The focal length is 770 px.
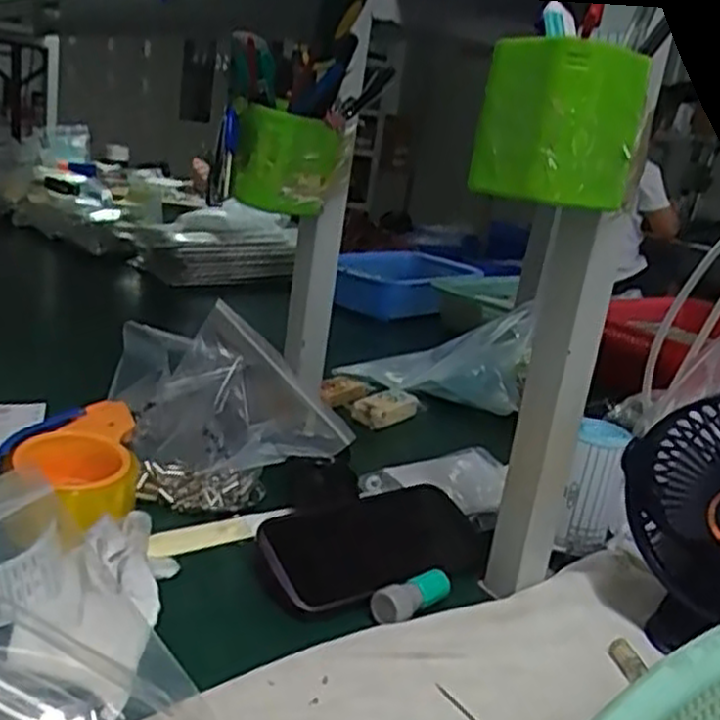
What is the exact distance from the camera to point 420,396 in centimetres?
87.2

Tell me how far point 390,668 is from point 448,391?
0.455 m

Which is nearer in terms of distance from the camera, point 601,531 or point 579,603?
point 579,603

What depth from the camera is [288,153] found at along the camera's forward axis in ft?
2.055

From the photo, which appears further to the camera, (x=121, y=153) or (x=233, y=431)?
(x=121, y=153)

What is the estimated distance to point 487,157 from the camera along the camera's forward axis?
0.429 meters

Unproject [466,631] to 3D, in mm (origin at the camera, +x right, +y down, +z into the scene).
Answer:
(69, 176, 498)

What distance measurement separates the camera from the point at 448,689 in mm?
453

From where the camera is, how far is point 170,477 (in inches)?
24.62

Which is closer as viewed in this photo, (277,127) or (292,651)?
(292,651)

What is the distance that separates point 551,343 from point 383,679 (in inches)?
8.97

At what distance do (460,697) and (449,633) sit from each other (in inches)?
1.99

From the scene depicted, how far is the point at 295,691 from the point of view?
43.4cm

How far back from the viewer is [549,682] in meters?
0.467

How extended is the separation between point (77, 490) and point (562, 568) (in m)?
0.358

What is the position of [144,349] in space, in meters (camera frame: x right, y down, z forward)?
(-0.192, -0.009, 0.685)

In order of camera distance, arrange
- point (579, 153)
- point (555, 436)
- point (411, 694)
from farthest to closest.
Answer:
point (555, 436)
point (411, 694)
point (579, 153)

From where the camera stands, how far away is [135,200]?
1.774 meters

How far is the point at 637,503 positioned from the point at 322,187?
356 millimetres

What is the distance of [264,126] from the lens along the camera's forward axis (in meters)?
0.615

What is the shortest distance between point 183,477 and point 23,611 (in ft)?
0.623

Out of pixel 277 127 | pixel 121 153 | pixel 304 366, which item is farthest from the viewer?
pixel 121 153

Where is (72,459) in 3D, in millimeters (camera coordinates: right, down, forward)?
(-218, 75, 584)
